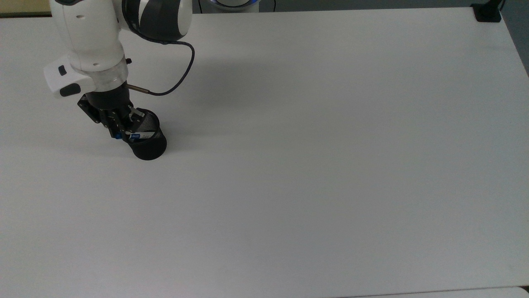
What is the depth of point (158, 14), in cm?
56.9
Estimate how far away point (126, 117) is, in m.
0.748
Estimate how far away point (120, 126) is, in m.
0.750
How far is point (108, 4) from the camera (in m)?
0.532
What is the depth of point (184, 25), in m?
0.601
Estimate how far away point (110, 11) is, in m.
0.540
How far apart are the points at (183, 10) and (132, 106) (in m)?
0.227
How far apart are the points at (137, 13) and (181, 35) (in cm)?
7.6
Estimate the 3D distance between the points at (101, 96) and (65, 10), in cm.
17.3
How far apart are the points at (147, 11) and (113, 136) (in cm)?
32.2
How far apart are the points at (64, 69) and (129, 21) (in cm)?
13.3
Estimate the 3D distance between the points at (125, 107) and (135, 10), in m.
0.193
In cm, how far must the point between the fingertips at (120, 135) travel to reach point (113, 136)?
1.6
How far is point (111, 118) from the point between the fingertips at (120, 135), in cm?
4.8
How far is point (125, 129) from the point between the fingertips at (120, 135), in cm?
5.1
